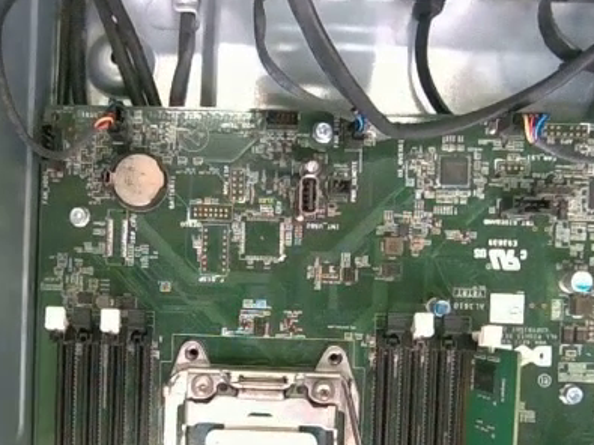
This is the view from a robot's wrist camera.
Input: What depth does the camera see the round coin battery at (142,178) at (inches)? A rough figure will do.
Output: 9 in
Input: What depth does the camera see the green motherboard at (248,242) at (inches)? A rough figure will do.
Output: 9 in
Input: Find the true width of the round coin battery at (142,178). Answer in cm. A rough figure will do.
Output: 2 cm
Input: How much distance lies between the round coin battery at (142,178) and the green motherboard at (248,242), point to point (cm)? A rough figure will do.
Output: 5 cm
